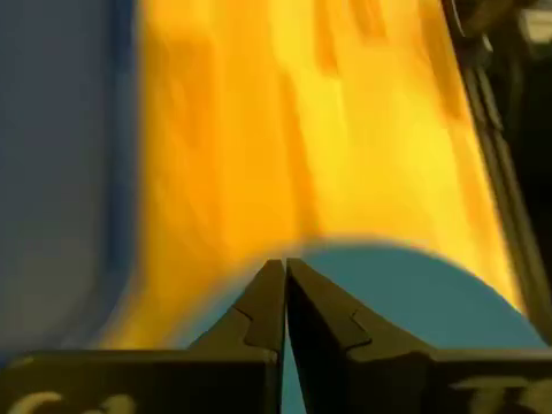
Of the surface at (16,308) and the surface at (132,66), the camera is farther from the surface at (132,66).
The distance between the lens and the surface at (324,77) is 26.1 cm.
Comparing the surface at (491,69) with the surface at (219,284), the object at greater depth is the surface at (491,69).
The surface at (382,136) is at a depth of 25.9 cm.
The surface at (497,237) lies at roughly 25.7 cm from the camera.
